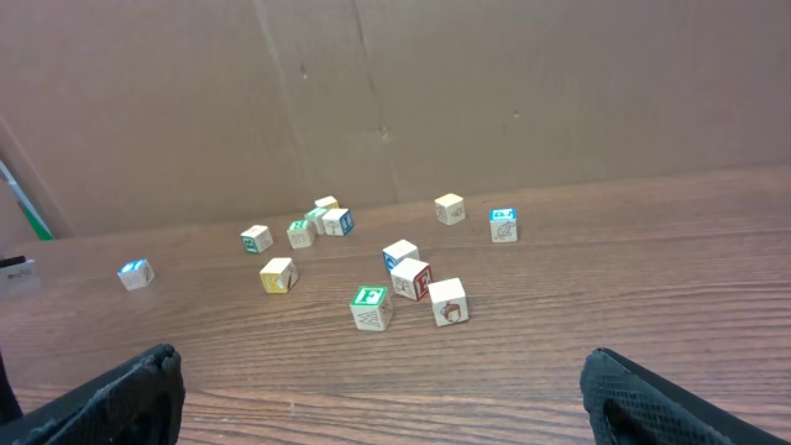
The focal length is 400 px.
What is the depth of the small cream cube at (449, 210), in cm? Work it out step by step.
Physical span ≈ 4.2 cm
Edges: (447, 194), (452, 224)
Span in pixels = √((452 - 447)² + (224 - 194)²) = 30 px
Distance from the camera = focal length · physical span / span in pixels = 400 · 4.2 / 30 = 56.0 cm
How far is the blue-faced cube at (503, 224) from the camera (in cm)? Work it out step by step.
Physical span ≈ 3.8 cm
Edges: (503, 209), (503, 241)
Span in pixels = 241 - 209 = 32 px
Distance from the camera = focal length · physical span / span in pixels = 400 · 3.8 / 32 = 47.5 cm
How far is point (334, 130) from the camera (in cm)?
62.7
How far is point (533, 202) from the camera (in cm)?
56.4
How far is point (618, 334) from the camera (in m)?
0.323
